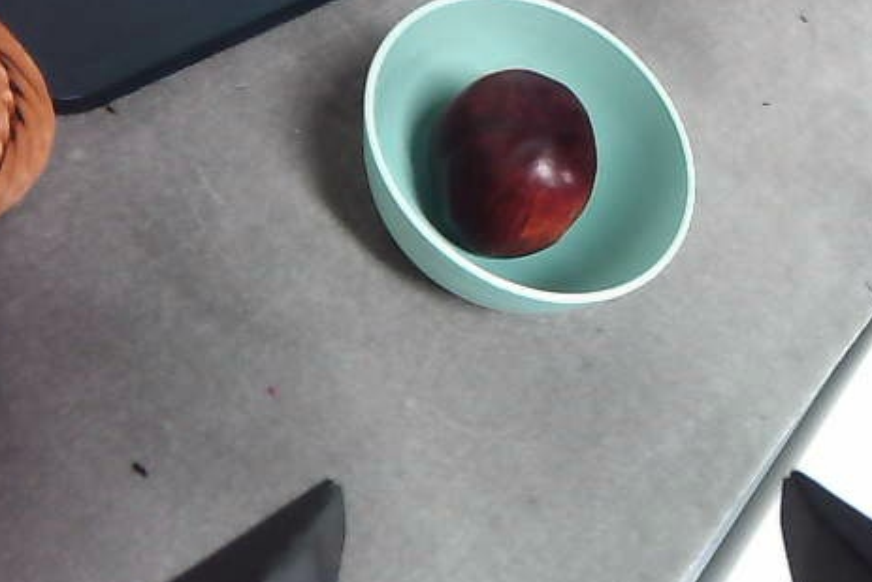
Q1. What do the fingertips have to move, sideways, up/down and forward/back, to reach the bowl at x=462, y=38, in m?
A1. Left by 0.039 m, then up by 0.049 m, then forward by 0.224 m

Q2. Should the jaws be shifted right to match up with the wicker basket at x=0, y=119?
A2. No

Q3. Check whether the end effector's approach axis comes within 0.01 m of the apple.
A3. No

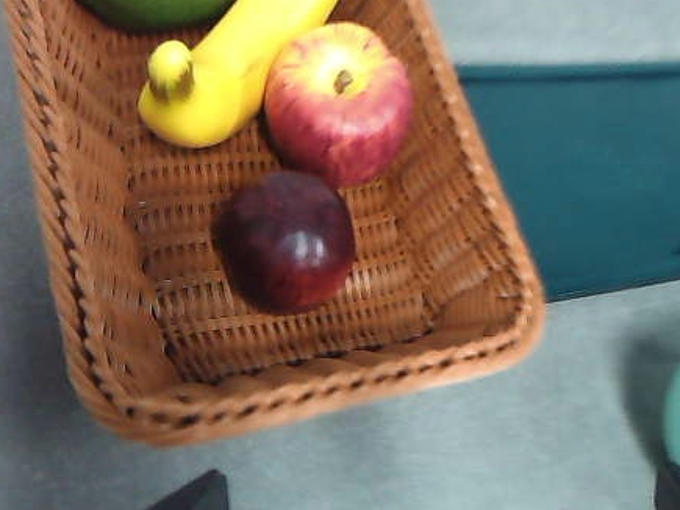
Q4. What do the fingertips have to move, sideways, up/down and forward/back, to reach the banana, in m?
A4. Left by 0.103 m, then up by 0.053 m, then forward by 0.209 m

Q5. Should the jaws be shifted right to match up with the wicker basket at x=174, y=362?
A5. No

